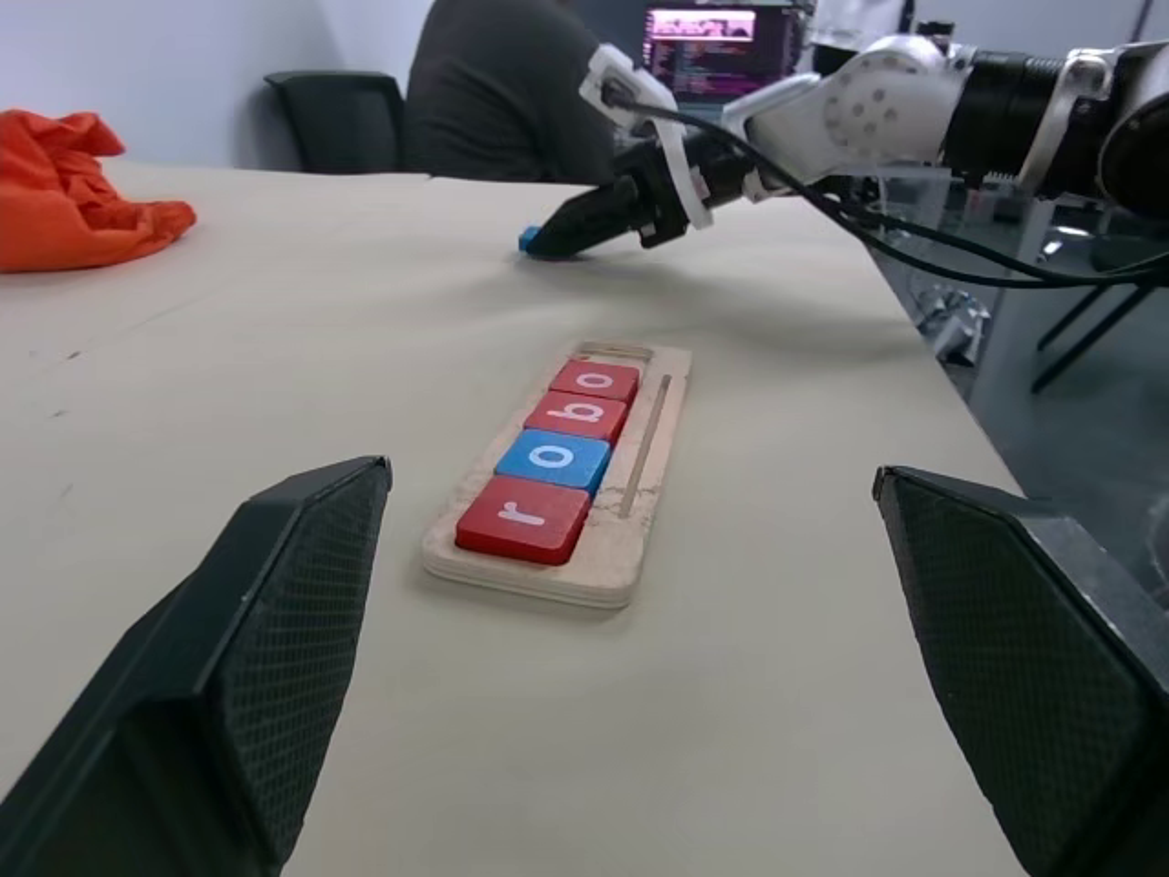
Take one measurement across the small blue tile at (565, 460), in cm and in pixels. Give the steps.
Real size ≈ 3.1 cm
Edges: (511, 449), (604, 469)
Size in pixels = sqrt((604 - 511)^2 + (469 - 449)^2) = 95 px
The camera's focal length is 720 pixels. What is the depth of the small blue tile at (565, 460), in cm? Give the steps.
Distance from the camera = focal length * real size / size in pixels = 720 * 3.1 / 95 = 23.5 cm
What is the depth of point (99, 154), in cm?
48.0
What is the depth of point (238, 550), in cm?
6.8
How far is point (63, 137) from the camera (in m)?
0.443
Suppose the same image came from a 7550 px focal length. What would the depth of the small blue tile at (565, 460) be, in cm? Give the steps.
Distance from the camera = focal length * real size / size in pixels = 7550 * 3.1 / 95 = 246.4 cm
